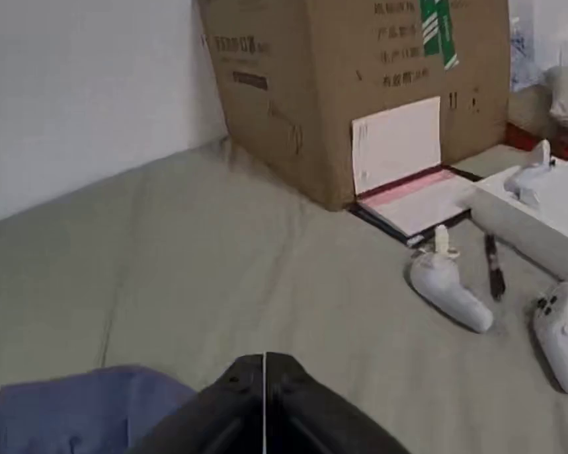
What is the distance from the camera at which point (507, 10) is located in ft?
2.122

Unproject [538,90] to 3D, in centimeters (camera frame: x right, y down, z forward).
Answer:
(74.4, -37.9, 88.3)

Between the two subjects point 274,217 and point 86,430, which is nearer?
point 86,430

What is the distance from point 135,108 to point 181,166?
228mm

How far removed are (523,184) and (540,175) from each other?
0.123 feet

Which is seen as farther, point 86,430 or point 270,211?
point 270,211

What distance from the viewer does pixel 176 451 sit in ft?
0.213

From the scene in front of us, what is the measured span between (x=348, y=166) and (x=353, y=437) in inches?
23.15

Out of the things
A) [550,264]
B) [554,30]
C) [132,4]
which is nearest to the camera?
[550,264]

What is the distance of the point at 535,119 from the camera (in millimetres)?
773

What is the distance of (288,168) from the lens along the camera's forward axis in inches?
30.63

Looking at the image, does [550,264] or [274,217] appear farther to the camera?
[274,217]

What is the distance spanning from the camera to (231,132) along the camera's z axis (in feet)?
3.612

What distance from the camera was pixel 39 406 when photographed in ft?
1.206

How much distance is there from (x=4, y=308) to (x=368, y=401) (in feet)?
2.005

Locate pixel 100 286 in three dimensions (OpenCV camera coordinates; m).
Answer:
(-0.301, 0.101, 0.566)

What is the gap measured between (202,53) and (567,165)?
954 millimetres

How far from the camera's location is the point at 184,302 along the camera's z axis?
511 mm

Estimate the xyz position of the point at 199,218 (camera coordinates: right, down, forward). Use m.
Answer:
(-0.163, -0.016, 0.714)

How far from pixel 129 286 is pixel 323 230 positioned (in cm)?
32.5

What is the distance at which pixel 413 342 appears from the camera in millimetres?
399

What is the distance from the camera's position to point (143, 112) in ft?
3.264

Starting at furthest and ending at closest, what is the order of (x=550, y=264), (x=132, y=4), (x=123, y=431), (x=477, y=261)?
(x=132, y=4) → (x=477, y=261) → (x=550, y=264) → (x=123, y=431)
